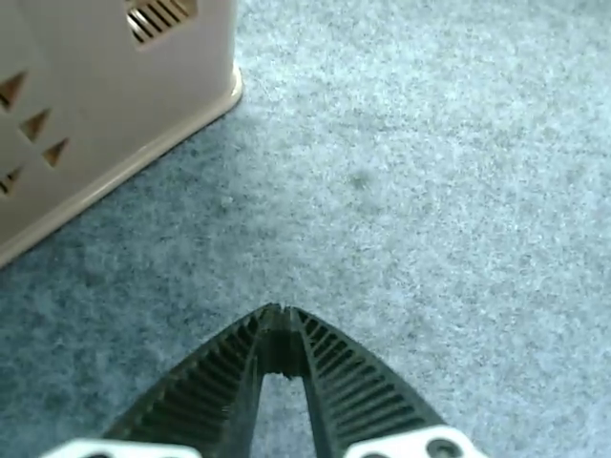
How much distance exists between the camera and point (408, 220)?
0.593ft

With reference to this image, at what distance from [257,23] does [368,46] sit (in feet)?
0.17

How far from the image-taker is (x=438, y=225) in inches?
7.19

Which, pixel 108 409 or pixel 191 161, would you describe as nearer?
pixel 108 409

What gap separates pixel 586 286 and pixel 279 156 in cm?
14.4

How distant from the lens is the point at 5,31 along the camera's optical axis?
3.79 inches

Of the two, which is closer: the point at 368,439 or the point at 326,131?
the point at 368,439

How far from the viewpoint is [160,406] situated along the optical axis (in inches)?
3.34

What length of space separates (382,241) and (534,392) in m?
0.08

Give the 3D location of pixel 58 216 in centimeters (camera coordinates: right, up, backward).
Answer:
(-9.1, 0.5, -15.3)

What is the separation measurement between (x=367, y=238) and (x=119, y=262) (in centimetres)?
9.3

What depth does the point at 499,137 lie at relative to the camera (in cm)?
20.4

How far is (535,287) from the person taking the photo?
18.3 cm

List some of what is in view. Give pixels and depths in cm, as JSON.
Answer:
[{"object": "basket", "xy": [105, 106], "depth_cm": 13.6}]

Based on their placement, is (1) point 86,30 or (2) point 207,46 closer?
(1) point 86,30

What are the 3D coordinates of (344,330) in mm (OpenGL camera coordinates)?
(10, -37, -161)

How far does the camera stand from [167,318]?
151 millimetres

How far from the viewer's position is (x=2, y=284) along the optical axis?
14.4 cm
